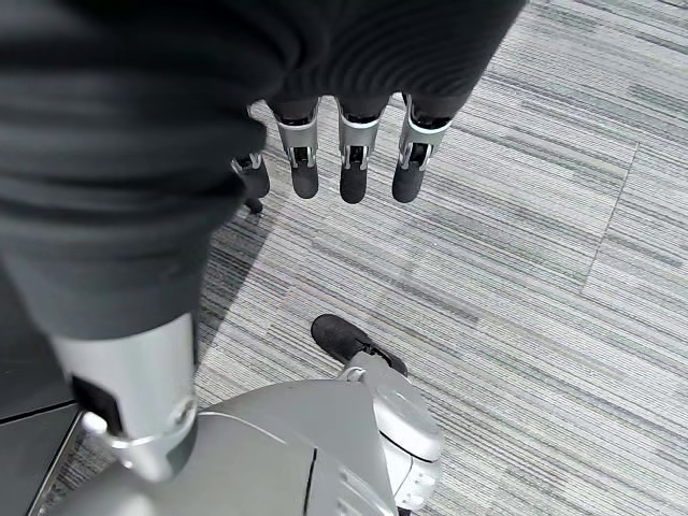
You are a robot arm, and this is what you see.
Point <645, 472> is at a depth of 50 centimeters.
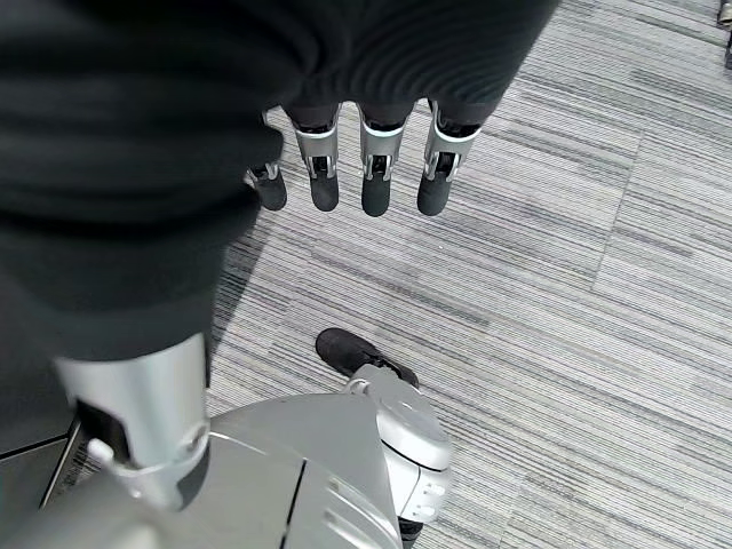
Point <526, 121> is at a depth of 62 centimeters.
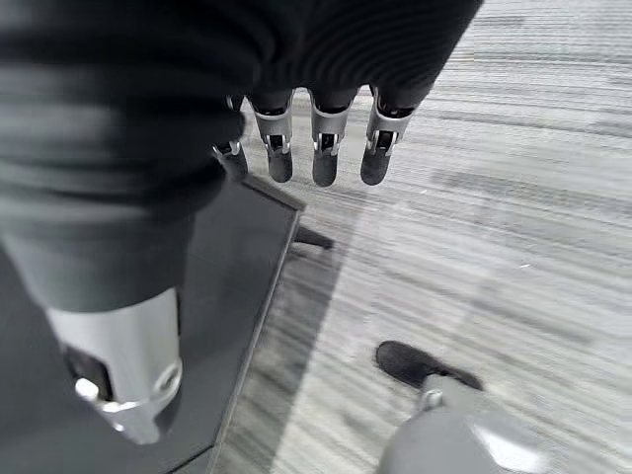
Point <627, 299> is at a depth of 45 centimeters.
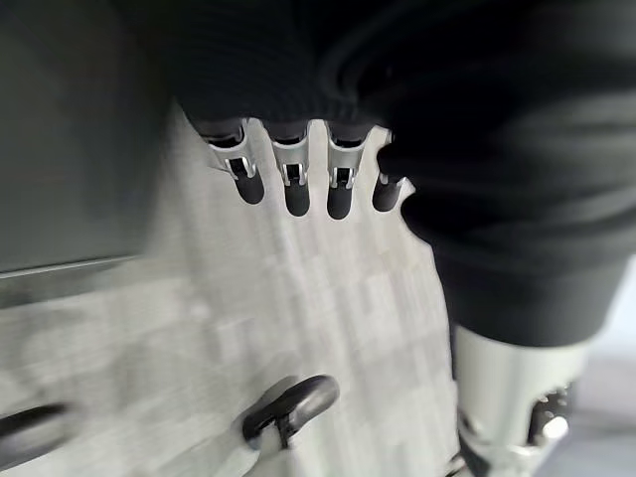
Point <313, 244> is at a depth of 72 centimeters.
